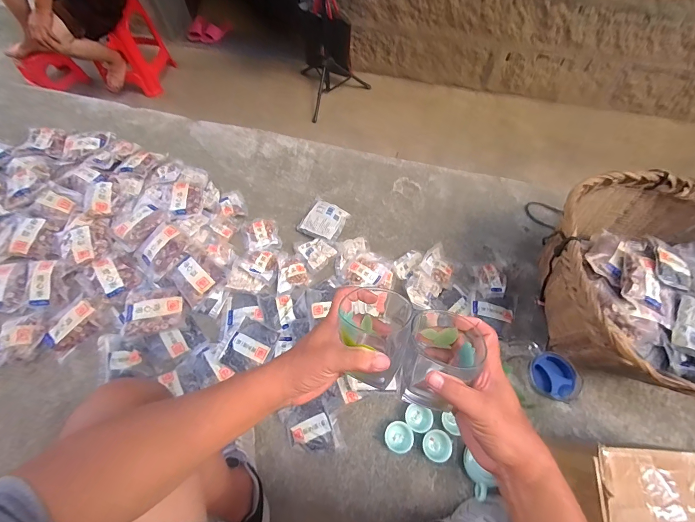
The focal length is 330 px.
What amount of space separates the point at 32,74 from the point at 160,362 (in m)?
2.158

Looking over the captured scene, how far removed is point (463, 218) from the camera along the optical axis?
1.059 meters

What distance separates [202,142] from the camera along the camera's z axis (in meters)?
1.217

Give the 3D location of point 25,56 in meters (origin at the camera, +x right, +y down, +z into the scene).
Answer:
(-1.664, -1.055, 1.709)

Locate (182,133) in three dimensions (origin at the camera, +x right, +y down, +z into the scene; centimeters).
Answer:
(-61.6, -47.6, 123.5)

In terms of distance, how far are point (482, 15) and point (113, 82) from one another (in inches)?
80.08

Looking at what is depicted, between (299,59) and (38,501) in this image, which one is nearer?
(38,501)

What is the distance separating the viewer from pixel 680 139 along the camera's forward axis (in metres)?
1.761

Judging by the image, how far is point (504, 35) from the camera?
1709 mm

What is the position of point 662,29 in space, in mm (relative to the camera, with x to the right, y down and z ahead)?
(1449, -1064, 1523)

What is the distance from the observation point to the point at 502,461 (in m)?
0.319

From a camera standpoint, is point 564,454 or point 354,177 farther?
point 354,177

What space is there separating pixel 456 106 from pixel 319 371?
200.0 centimetres

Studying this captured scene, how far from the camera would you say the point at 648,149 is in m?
1.699

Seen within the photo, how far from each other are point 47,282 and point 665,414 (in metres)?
1.660

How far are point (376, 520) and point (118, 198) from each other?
1.148 metres

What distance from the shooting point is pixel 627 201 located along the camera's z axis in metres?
0.855

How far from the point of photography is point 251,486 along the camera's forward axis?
2.219 ft

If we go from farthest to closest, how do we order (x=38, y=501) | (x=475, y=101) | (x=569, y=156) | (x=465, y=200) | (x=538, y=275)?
1. (x=475, y=101)
2. (x=569, y=156)
3. (x=465, y=200)
4. (x=538, y=275)
5. (x=38, y=501)

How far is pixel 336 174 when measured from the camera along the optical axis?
115.0cm

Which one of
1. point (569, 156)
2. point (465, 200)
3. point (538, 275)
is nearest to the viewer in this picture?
point (538, 275)

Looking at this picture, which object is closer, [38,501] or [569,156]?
[38,501]

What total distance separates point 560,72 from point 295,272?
6.164ft
